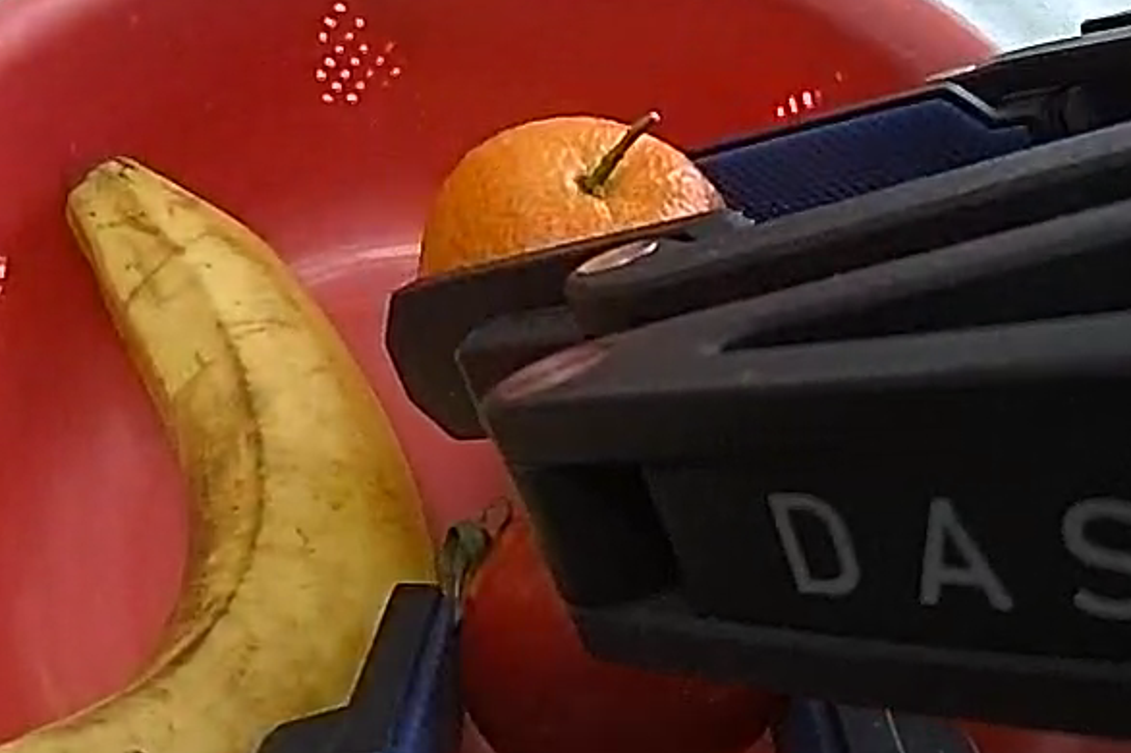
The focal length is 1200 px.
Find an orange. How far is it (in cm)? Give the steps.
Position in the image: (547, 186)
Endpoints: (431, 210), (681, 152)
Apparent span = √((681 - 431)² + (210 - 152)²) = 257 px
Physical span ≈ 3.0 cm
Depth = focal length × physical span / apparent span = 1200 × 3.0 / 257 = 14.0 cm
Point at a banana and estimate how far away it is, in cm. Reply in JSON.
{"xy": [300, 489], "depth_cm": 14.4}
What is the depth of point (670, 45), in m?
0.189
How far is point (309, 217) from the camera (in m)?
0.202
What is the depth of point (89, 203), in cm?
17.3
